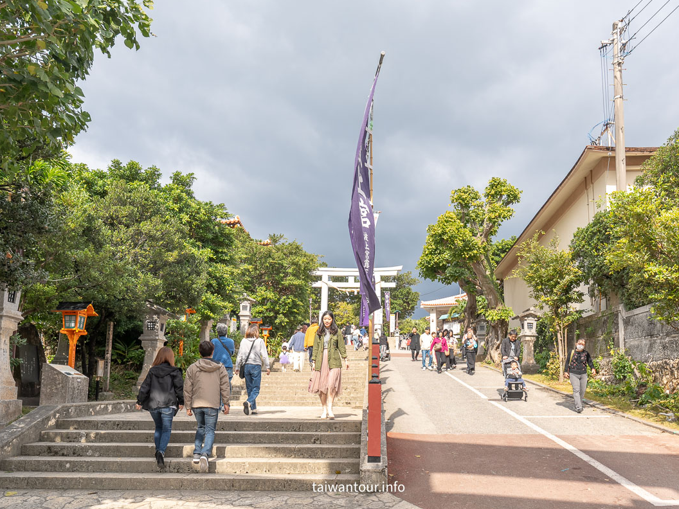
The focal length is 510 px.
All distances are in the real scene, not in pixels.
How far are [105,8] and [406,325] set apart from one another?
207 feet

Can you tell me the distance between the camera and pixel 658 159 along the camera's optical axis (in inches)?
547

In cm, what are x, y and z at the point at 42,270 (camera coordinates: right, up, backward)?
(-473, -26, -836)

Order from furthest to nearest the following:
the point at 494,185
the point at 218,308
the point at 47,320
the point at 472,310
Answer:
1. the point at 472,310
2. the point at 494,185
3. the point at 218,308
4. the point at 47,320

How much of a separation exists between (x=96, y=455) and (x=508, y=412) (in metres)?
8.19

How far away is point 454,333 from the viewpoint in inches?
1987

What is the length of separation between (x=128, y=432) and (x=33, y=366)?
7.68m

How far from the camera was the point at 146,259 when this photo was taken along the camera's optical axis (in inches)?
530

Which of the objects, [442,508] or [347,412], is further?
[347,412]

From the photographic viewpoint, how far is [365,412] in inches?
317

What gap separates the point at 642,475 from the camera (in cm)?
636

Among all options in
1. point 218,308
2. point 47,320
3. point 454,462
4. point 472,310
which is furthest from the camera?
point 472,310

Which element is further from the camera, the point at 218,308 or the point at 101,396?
the point at 218,308

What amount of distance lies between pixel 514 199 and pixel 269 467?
70.2ft

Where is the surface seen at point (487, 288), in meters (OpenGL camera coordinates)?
(7.36, -1.71, -25.25)

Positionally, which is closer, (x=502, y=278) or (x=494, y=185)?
(x=494, y=185)

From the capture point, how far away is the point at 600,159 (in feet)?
56.5

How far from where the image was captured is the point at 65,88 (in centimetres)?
547

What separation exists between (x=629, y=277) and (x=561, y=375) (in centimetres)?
425

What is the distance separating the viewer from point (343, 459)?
272 inches

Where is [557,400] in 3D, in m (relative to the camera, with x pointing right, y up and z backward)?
(5.58, -3.73, -12.98)

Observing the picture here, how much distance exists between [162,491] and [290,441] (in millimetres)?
1890

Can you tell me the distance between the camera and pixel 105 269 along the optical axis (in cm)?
1056
